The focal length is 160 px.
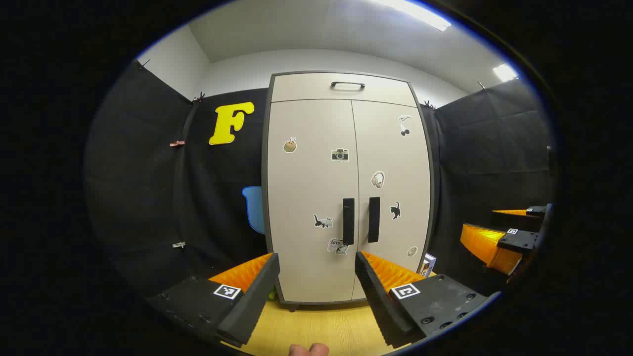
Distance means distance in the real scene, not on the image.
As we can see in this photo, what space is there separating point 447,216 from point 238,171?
4.521 feet

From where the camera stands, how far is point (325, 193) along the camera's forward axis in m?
0.43

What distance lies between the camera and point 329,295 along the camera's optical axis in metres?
0.42

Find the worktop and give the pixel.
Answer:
[316,326]

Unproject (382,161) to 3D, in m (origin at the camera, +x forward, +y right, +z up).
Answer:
(0.432, 0.194, 0.063)

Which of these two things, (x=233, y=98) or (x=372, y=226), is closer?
(x=372, y=226)

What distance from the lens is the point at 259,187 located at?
2.659 feet

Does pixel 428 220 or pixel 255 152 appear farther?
pixel 255 152

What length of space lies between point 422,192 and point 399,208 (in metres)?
0.10

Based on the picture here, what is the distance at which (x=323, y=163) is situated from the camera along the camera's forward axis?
433 mm

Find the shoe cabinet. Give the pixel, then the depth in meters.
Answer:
[346, 188], 0.431 meters

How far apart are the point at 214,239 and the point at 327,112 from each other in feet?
3.21

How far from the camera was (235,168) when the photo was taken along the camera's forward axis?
801mm

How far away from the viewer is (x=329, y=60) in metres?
1.02

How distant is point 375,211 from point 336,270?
251 mm

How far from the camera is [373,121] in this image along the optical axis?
0.44 m

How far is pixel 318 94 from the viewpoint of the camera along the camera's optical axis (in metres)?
0.44

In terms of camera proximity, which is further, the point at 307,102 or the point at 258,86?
the point at 258,86

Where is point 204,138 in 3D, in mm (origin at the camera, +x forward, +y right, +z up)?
(764, -682, 293)
